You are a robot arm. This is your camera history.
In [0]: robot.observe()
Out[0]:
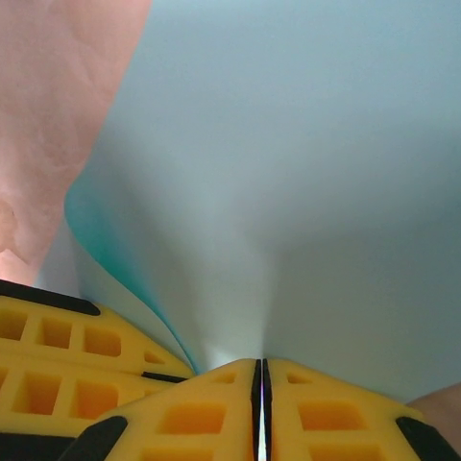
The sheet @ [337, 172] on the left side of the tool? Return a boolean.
false
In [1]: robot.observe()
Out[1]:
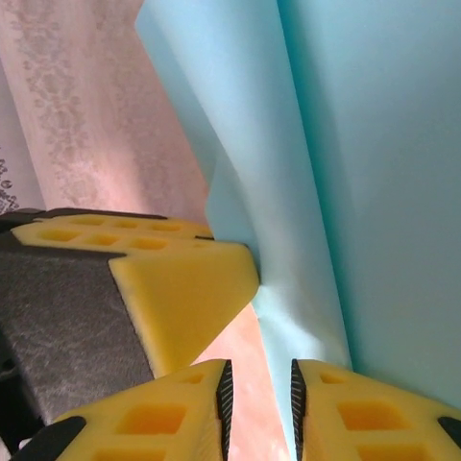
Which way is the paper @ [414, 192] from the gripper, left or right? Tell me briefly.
Right, judging by the image.
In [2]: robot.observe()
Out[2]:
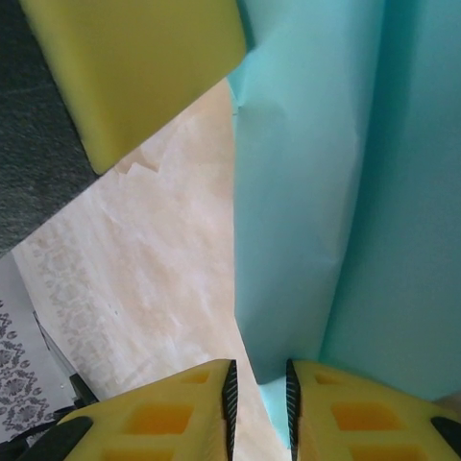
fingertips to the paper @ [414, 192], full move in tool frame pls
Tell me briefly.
It's 1.0 in to the right, 2.0 in up and 0.4 in back.
